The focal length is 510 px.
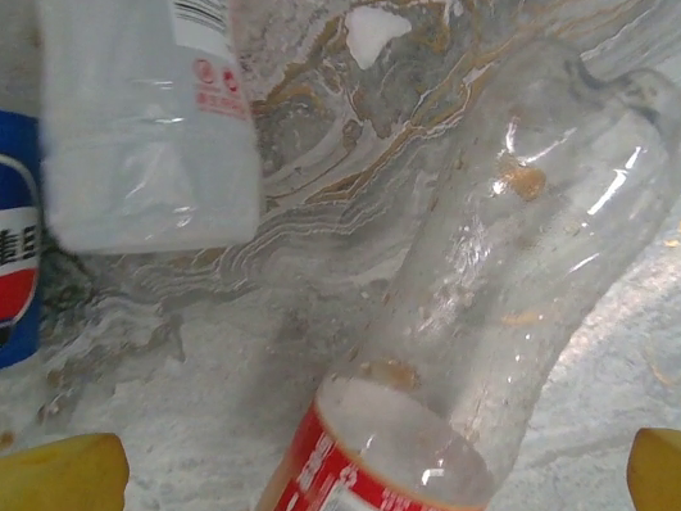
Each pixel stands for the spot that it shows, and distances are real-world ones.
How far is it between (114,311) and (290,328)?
0.216 ft

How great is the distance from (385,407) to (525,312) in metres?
0.075

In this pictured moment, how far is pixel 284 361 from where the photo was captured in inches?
7.39

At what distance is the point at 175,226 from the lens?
125mm

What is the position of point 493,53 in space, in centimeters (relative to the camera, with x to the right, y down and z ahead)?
(5.1, -6.8, 16.7)

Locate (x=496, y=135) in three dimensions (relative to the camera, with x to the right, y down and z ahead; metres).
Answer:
(0.054, -0.041, 0.171)

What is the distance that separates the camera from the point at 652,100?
0.542ft

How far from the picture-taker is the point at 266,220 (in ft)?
0.594

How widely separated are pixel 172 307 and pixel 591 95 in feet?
0.543

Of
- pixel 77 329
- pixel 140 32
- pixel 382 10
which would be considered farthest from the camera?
pixel 77 329

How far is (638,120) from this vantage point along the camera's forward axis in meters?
0.166

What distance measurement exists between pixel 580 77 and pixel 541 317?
84 mm

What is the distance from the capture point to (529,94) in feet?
0.552

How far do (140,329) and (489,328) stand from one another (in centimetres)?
12.9

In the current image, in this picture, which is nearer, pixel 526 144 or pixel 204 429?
pixel 526 144

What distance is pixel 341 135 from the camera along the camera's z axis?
17.5cm

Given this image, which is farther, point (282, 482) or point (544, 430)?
point (544, 430)

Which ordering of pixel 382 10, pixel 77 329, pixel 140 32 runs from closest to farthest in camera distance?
pixel 140 32 → pixel 382 10 → pixel 77 329

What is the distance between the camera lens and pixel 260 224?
0.181 metres

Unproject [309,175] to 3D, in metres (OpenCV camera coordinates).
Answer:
(-0.011, -0.028, 0.178)

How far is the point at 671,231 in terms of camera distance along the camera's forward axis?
17.0 centimetres

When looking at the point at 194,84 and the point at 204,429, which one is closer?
the point at 194,84

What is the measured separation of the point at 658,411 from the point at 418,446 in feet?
0.371
